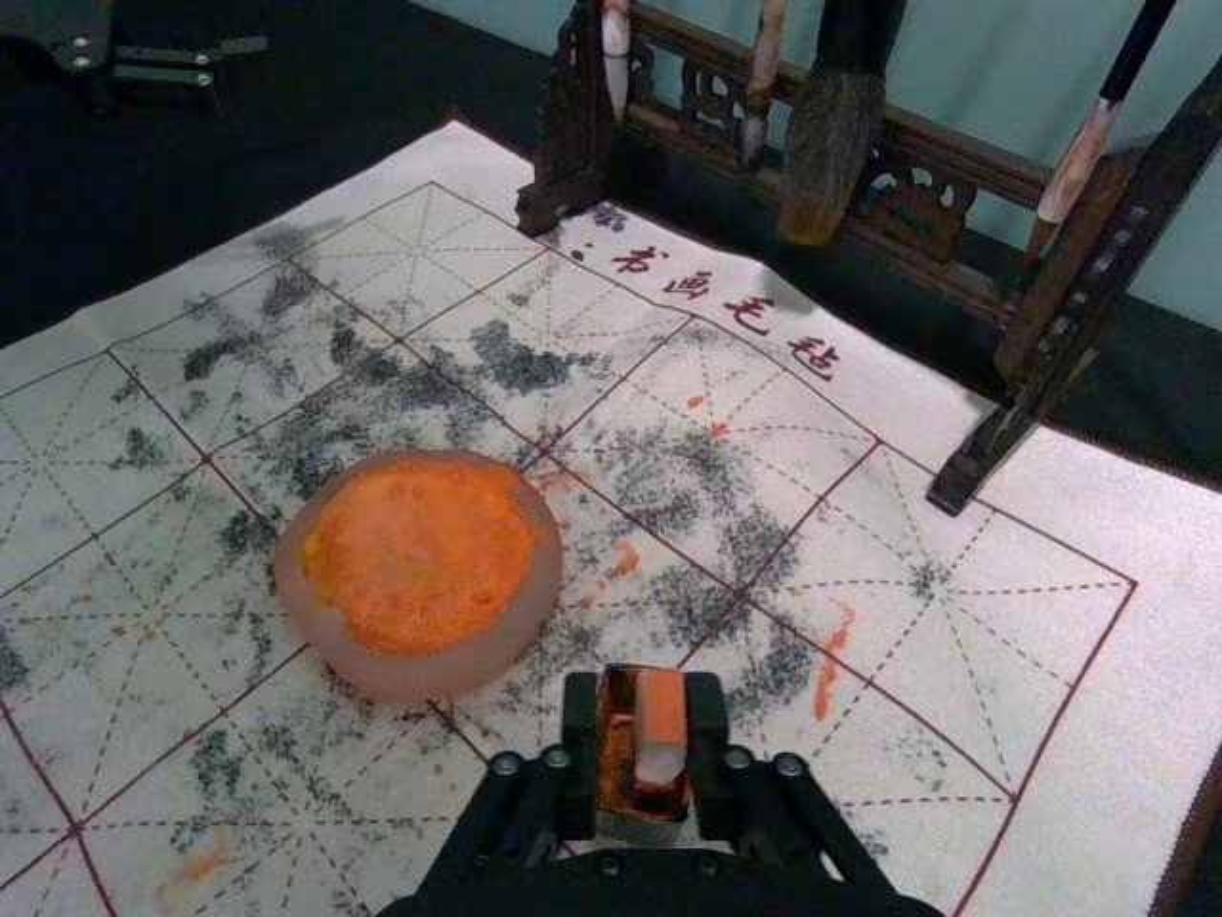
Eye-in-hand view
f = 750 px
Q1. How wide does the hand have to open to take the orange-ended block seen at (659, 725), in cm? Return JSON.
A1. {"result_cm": 1.0}

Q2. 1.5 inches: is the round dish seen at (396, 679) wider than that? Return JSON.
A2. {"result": true}

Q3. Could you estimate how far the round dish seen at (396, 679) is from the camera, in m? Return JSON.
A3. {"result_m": 0.236}

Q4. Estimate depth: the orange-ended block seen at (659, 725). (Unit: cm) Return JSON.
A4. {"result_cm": 14.6}

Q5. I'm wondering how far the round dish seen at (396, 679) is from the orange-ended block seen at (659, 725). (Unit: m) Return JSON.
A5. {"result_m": 0.119}

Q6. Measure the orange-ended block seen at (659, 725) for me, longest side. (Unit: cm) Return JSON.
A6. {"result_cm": 2.3}

